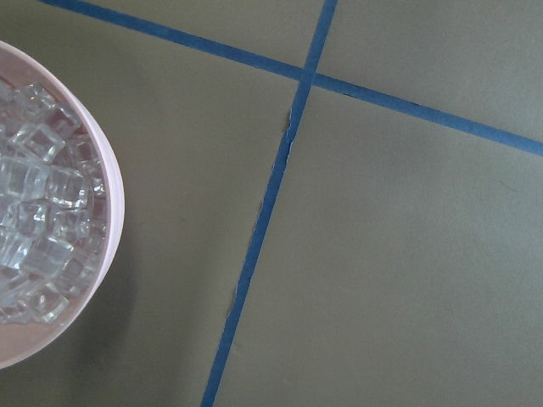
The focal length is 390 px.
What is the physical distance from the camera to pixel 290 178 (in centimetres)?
31.6

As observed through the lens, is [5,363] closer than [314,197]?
Yes

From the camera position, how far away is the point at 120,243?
319mm

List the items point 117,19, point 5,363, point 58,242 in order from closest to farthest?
point 5,363 → point 58,242 → point 117,19

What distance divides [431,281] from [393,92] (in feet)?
0.514

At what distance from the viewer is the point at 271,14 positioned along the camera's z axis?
30.9 cm

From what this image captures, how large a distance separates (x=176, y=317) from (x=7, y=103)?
19.9cm

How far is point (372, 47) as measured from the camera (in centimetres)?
31.1

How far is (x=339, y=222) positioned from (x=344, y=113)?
88mm

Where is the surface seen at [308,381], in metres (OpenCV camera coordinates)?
(0.030, 0.150, 0.326)

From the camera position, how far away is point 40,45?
31.0 centimetres

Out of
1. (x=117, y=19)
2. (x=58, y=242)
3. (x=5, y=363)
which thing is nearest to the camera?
(x=5, y=363)

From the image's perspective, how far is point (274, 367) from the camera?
325mm

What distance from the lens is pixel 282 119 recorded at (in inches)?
12.34

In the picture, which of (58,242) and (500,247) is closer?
(58,242)

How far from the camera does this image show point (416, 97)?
31.3 cm

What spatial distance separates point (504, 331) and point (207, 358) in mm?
247

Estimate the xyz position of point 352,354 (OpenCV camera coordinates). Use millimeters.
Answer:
(66, 127, 325)

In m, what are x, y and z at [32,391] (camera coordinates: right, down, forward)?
(-0.200, 0.158, 0.325)

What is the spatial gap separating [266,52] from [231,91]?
0.135 ft

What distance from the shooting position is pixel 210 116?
31.3 cm

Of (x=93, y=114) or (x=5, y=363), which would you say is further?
(x=93, y=114)

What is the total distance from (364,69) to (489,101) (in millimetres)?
103
